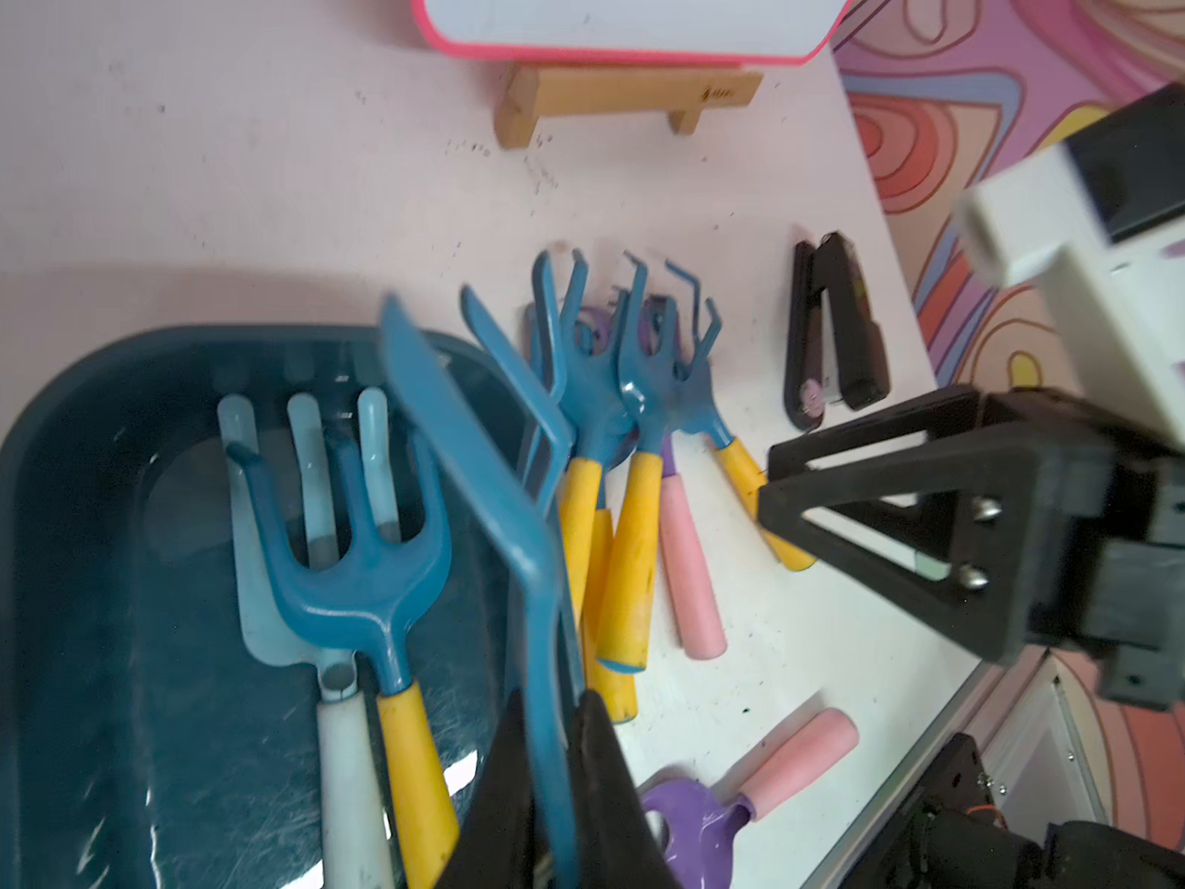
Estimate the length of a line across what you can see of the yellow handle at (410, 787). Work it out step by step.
Actual size ≈ 2.1 cm
Opposite edges: (391, 792), (444, 780)
Size in the image = √((444 − 391)² + (792 − 780)²) = 54 px
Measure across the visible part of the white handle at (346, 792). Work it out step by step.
Actual size ≈ 2.2 cm
Opposite edges: (321, 794), (379, 791)
Size in the image = √((379 − 321)² + (794 − 791)²) = 58 px
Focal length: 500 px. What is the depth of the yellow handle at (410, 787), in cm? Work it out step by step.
Depth = focal length × actual size / size in the image = 500 × 2.1 / 54 = 19.4 cm
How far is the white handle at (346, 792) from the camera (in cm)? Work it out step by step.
Depth = focal length × actual size / size in the image = 500 × 2.2 / 58 = 19.0 cm
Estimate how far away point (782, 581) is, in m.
0.35
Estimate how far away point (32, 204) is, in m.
0.19
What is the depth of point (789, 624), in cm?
35.0
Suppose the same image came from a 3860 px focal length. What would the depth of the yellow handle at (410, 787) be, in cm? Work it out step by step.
Depth = focal length × actual size / size in the image = 3860 × 2.1 / 54 = 150.1 cm
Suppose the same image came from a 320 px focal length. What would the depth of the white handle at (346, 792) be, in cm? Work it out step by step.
Depth = focal length × actual size / size in the image = 320 × 2.2 / 58 = 12.1 cm
